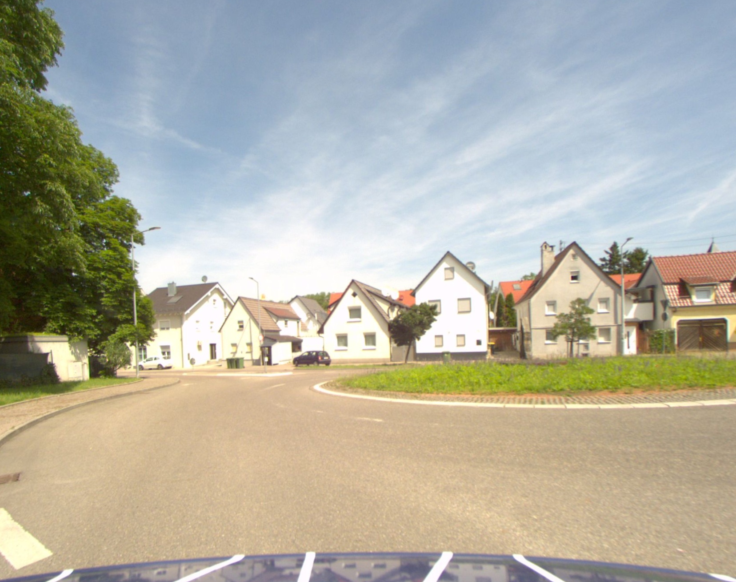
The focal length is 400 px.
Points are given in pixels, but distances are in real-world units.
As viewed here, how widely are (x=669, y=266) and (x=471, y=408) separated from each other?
34612mm

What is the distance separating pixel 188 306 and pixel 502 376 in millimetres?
38354

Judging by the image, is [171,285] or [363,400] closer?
[363,400]

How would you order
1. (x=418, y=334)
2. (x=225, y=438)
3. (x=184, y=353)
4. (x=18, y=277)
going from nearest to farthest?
1. (x=225, y=438)
2. (x=18, y=277)
3. (x=418, y=334)
4. (x=184, y=353)

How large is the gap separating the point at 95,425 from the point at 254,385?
9.43 m

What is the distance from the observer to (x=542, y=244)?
38162 mm

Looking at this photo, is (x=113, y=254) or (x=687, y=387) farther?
(x=113, y=254)

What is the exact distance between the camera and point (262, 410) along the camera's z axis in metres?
9.67

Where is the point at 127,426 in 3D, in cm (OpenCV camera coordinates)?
(-563, 310, 842)

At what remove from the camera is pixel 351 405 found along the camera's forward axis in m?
9.55

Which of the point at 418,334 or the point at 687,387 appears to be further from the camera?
the point at 418,334

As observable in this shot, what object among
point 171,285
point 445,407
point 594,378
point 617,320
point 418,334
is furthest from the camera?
point 171,285

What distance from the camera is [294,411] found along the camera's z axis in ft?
29.5

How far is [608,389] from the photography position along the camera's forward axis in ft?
30.7

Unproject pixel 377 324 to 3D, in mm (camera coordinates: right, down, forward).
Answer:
(565, 3078, 36548)

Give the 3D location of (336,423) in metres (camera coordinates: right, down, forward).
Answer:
(-0.63, 2.57, 7.60)

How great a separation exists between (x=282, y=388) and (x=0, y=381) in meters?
11.5

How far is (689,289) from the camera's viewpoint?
34.0 m

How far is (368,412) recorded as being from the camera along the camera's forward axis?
850 centimetres

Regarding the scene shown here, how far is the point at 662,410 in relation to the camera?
7.47 metres

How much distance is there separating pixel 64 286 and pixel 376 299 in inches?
984

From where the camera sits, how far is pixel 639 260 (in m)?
83.5

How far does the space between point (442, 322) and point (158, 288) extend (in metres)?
35.9
